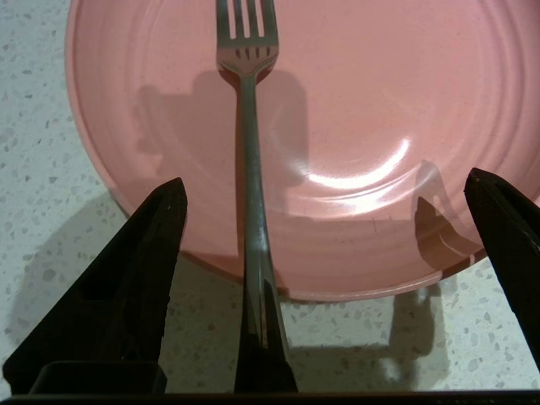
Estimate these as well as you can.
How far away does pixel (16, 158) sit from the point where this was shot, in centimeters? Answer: 16.6
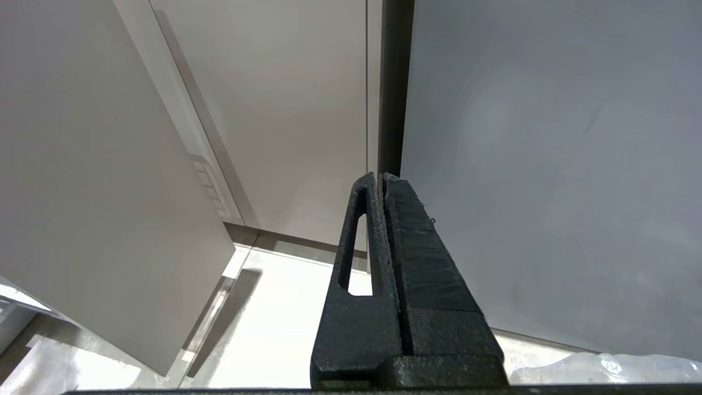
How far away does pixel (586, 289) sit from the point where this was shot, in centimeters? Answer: 51.7
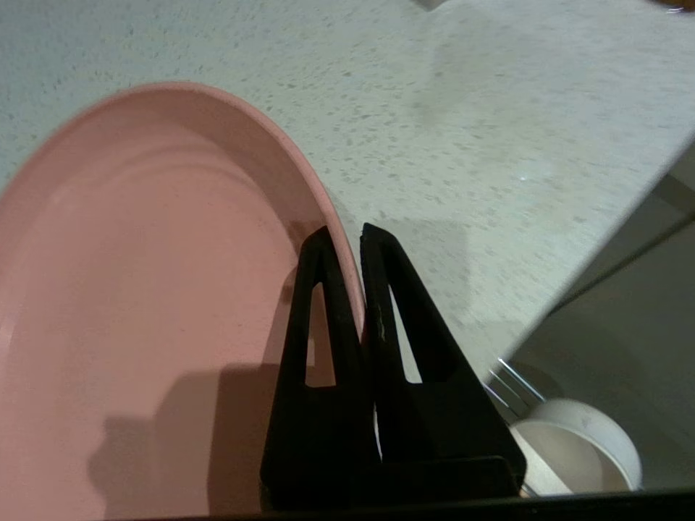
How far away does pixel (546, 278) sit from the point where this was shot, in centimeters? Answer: 21.7
